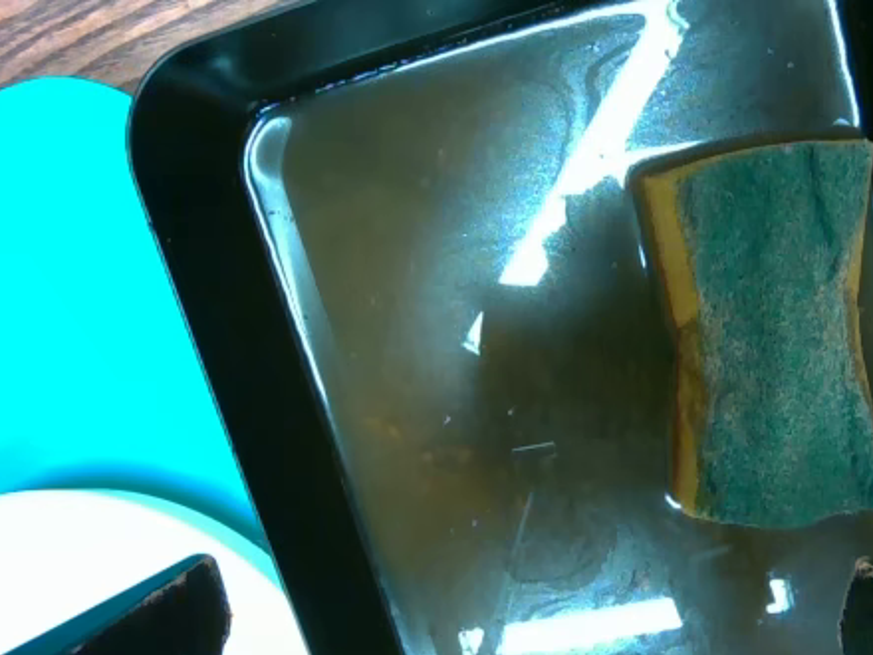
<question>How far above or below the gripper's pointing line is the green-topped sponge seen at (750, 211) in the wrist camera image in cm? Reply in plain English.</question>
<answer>Moving 3.9 centimetres up aligns it.</answer>
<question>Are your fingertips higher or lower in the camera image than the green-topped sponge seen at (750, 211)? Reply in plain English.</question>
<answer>In the camera image, the fingertips appear lower than the green-topped sponge seen at (750, 211).</answer>
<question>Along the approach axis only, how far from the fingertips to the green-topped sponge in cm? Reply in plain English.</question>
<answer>About 8.0 centimetres.</answer>
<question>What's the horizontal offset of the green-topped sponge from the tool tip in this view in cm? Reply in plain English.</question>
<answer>For the green-topped sponge: 5.1 centimetres to the right.</answer>
